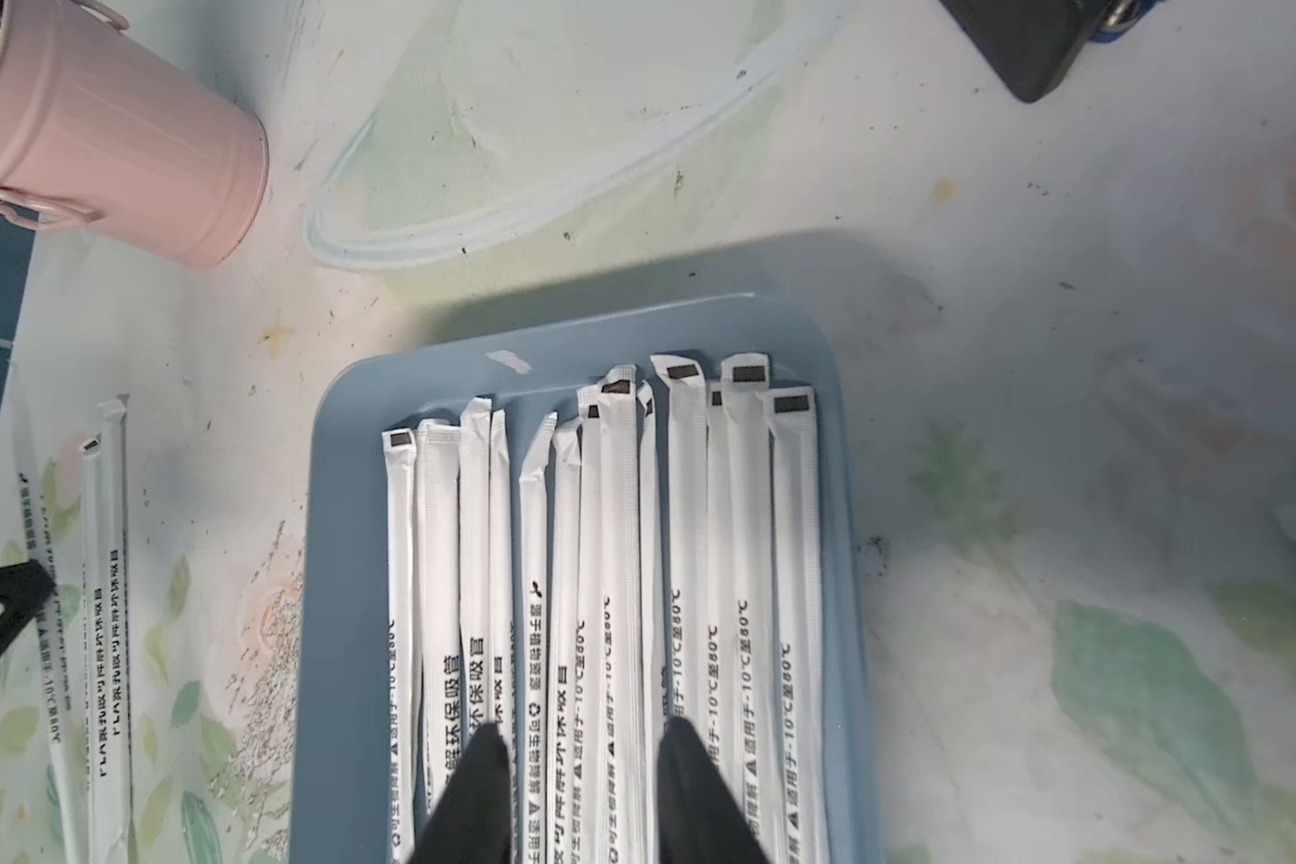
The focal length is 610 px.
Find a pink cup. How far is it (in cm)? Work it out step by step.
Location: (98, 140)
Opposite edges: (70, 227), (147, 50)
Size in pixels = √((147 − 70)² + (227 − 50)²) = 193 px
Physical size ≈ 8.6 cm
Distance = focal length × physical size / size in pixels = 610 × 8.6 / 193 = 27.2 cm
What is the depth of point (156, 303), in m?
0.38
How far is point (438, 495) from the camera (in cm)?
23.8
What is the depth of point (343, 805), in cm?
22.1
